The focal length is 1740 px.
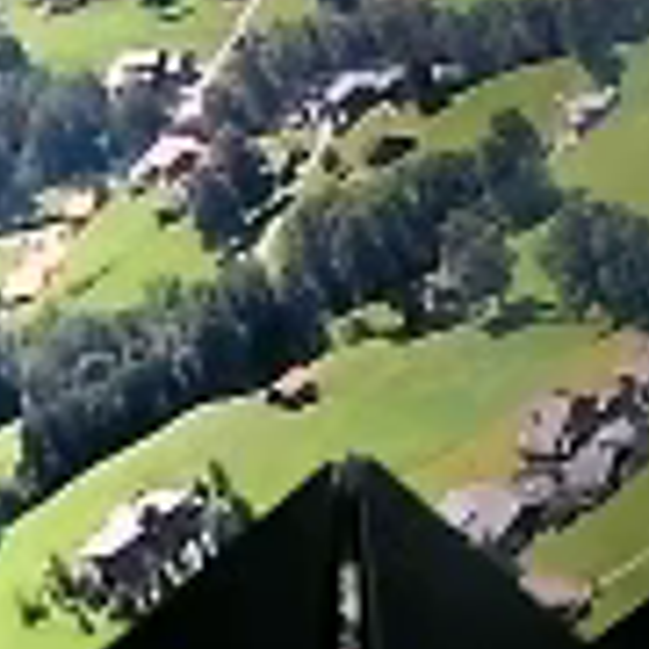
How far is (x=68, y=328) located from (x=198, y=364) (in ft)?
0.121

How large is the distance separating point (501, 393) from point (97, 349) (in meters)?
0.127

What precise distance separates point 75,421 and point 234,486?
0.047 metres

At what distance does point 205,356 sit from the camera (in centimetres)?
44.5

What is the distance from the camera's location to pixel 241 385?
449mm

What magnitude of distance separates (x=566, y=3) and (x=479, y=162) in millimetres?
67

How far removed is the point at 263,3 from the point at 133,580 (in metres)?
0.162

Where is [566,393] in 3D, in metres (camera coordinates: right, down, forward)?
(0.071, 0.020, 0.510)

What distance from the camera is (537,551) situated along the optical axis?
493 mm

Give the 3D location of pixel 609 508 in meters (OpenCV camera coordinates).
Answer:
(0.083, 0.054, 0.511)

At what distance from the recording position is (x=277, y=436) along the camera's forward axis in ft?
1.483

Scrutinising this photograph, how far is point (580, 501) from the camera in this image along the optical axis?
1.659 feet

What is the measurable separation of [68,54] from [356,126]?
8.9 centimetres

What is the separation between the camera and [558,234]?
51.9 cm

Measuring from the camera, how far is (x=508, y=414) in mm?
496

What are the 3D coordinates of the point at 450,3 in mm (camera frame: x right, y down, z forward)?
(37, -95, 510)

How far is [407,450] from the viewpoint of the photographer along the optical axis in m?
0.474

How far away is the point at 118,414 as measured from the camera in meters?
0.428
